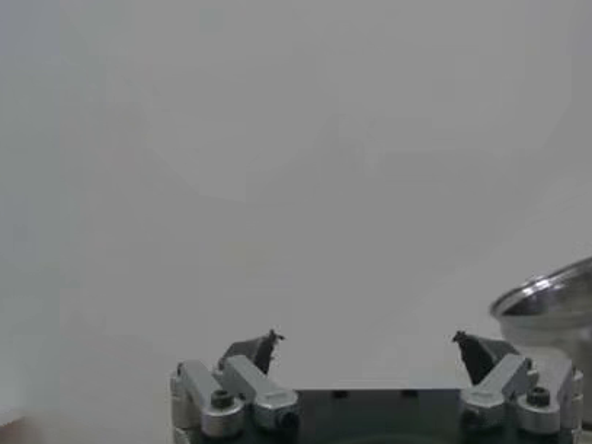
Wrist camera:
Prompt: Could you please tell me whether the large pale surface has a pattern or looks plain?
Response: It looks plain, with only soft, faint shading.

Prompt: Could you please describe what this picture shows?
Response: A robot gripper with open metal fingers is seen at the bottom of the view, in front of a plain pale surface, with part of a shiny metal container at the right edge.

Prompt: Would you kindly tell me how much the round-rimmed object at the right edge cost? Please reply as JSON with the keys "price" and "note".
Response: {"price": null, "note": "I'm sorry, but the price can't be told from this photo."}

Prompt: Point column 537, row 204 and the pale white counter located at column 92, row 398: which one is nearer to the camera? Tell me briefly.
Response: Should be point column 537, row 204.

